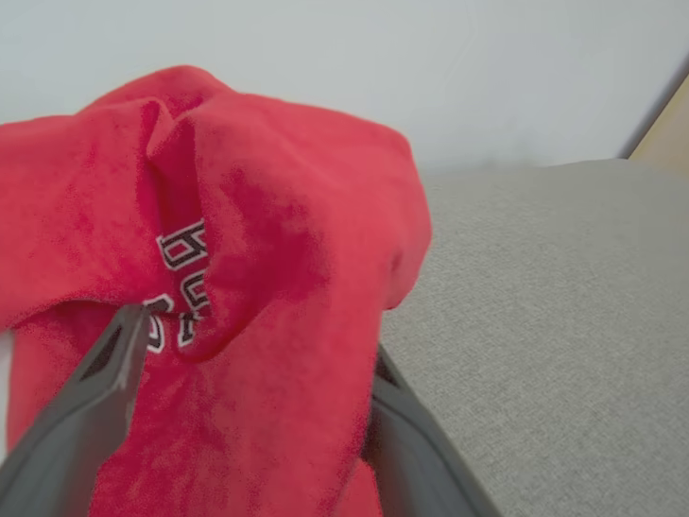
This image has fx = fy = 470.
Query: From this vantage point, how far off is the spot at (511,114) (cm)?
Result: It's about 67.1 cm away.
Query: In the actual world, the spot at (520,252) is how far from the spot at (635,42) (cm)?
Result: My estimate is 59.9 cm.
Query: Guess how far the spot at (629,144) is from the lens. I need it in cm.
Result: Somewhere near 96.6 cm.
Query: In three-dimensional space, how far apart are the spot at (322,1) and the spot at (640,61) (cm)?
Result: It comes to 60.7 cm.
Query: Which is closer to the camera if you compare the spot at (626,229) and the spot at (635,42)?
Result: That's the spot at (626,229).
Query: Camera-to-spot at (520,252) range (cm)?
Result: It's roughly 32.3 cm from the lens.
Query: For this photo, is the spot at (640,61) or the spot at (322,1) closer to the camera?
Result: The spot at (322,1), I think.
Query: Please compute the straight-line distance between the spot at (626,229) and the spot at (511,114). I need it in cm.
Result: roughly 31.4 cm
